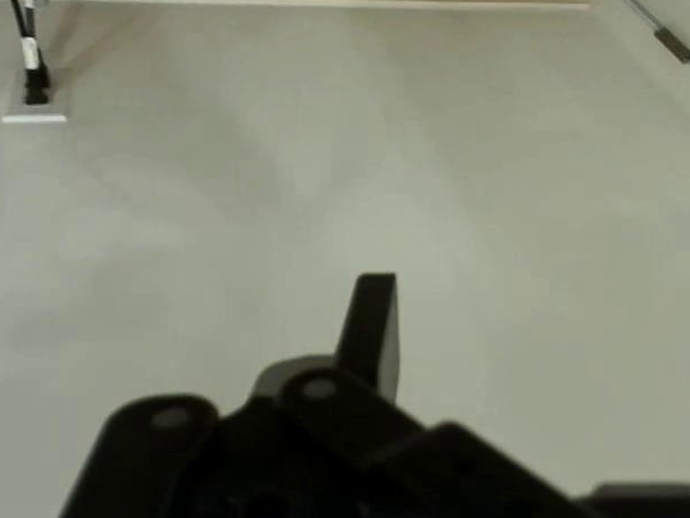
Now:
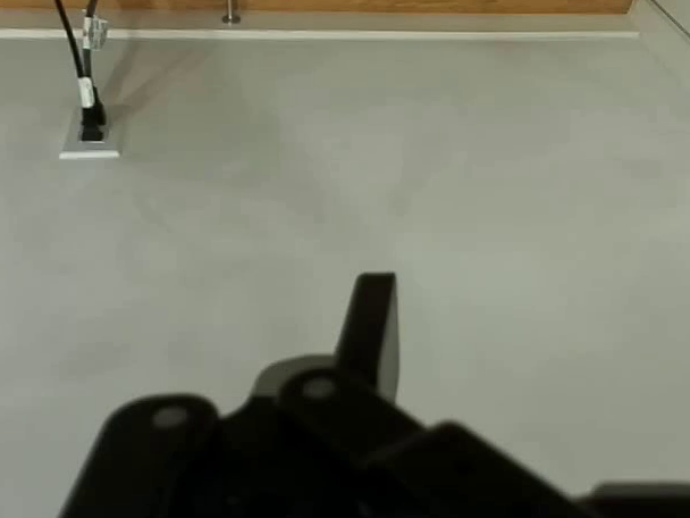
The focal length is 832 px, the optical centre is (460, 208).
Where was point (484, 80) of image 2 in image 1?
[438, 49]
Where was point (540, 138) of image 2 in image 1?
[496, 108]
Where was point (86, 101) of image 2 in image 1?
[31, 63]
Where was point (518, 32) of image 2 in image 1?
[471, 2]
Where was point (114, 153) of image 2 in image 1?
[60, 118]
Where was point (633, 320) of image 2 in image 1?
[591, 287]
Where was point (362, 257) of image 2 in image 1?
[320, 225]
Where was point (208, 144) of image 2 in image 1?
[157, 111]
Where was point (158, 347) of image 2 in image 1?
[111, 316]
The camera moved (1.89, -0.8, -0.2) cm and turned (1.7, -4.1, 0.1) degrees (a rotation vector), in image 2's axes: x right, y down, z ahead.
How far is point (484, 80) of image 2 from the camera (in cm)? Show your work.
Match in image 1: (438, 49)
Lens distortion: small
Without the rotation = (438, 49) rotated by (-1.7, 4.1, -0.1) degrees = (497, 74)
Parallax in x = 497 - 484 = 13 px
Pixels from centre = 497 - 460 = 37 px
Depth = (focal length * move right - pixels from centre * move ahead) / parallax = (832 * 1.89 - 37 * (-0.2)) / 13 = (1572.48 - (-7.4)) / 13 = 1579.88 / 13 = 121.5 cm
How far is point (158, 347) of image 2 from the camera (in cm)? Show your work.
Match in image 1: (111, 316)
Lens distortion: small
Without the rotation = (111, 316) rotated by (-1.7, 4.1, -0.1) degrees = (178, 339)
Parallax in x = 178 - 158 = 20 px
Pixels from centre = 178 - 460 = -282 px
Depth = (focal length * move right - pixels from centre * move ahead) / parallax = (832 * 1.89 - (-282) * (-0.2)) / 20 = (1572.48 - 56.4) / 20 = 1516.08 / 20 = 75.8 cm
